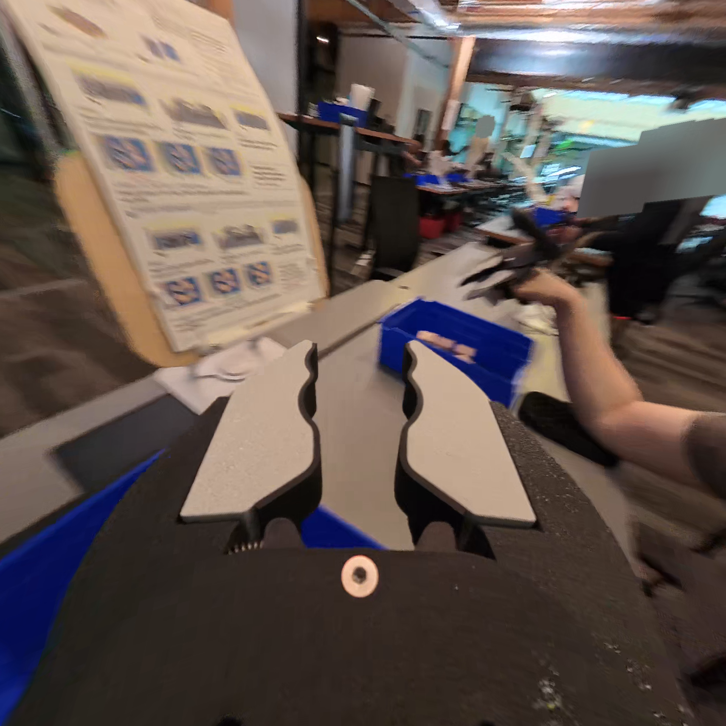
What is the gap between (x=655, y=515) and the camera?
1348 mm

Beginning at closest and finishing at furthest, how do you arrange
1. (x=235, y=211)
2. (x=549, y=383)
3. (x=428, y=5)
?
(x=235, y=211), (x=549, y=383), (x=428, y=5)

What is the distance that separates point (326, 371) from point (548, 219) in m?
2.19

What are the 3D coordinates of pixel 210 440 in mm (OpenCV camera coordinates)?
(-39, 20, 78)

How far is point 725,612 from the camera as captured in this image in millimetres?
330

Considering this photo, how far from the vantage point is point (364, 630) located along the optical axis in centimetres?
4.4

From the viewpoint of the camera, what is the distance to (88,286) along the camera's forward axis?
2.12 meters

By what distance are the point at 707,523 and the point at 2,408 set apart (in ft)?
10.03

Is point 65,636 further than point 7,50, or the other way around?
point 7,50

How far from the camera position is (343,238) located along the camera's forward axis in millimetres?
4090

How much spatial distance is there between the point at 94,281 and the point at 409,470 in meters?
2.93

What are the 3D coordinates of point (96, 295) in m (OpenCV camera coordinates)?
(-1.796, -0.458, 2.057)

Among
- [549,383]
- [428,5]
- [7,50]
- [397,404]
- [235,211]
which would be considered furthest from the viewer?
[428,5]

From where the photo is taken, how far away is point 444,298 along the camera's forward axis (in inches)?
44.57

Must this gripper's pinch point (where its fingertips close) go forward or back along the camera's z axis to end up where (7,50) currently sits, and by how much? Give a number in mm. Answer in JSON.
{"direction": "forward", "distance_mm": 2321}

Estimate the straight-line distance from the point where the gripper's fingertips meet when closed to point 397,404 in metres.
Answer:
0.45

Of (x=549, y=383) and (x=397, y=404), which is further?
(x=549, y=383)

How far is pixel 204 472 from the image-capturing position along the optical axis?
0.229 ft

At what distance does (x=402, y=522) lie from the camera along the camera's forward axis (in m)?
0.40

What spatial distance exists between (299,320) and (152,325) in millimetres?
431

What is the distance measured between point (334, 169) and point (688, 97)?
6927mm

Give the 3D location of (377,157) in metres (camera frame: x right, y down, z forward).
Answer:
(0.142, -1.954, 2.902)

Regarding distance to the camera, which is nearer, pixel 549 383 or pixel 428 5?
pixel 549 383

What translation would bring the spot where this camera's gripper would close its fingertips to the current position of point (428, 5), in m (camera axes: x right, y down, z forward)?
(0.904, -4.946, 4.072)

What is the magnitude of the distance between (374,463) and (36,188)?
17.777ft

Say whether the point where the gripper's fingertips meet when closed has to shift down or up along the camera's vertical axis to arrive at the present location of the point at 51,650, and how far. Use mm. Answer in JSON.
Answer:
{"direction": "down", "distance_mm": 49}

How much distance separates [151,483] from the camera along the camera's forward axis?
6.7 centimetres
